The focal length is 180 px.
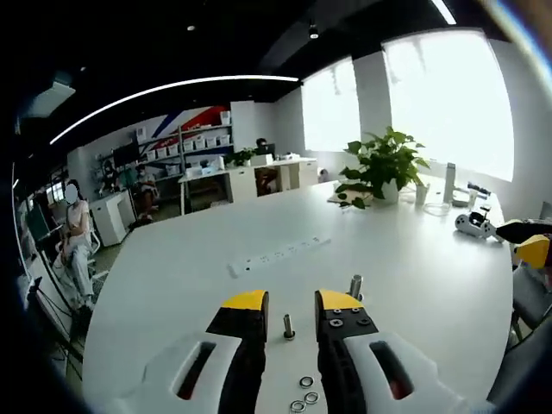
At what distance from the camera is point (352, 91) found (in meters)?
2.505

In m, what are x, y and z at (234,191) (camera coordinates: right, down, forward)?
(-0.837, -0.276, 2.741)

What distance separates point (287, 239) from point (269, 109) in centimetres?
498.6

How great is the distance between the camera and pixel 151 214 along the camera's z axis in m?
3.080

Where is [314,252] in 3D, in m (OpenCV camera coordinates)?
(0.069, 0.111, 0.461)

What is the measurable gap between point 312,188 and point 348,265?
74.6 centimetres

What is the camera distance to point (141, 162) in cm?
311.3

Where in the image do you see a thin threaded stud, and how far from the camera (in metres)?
[288,327], 0.223 metres

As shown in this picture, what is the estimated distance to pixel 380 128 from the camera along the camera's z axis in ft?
7.295

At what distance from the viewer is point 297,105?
3.920 metres

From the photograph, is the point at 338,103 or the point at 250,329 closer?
the point at 250,329

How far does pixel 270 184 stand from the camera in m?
3.440

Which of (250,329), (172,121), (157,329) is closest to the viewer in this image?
(250,329)

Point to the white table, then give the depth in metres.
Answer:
[172,276], 0.377 metres

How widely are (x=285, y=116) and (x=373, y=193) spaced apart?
4468 millimetres

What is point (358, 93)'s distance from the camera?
93.09 inches

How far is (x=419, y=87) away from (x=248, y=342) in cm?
272.0

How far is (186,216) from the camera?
31.46 inches

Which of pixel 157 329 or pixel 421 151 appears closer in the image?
pixel 157 329
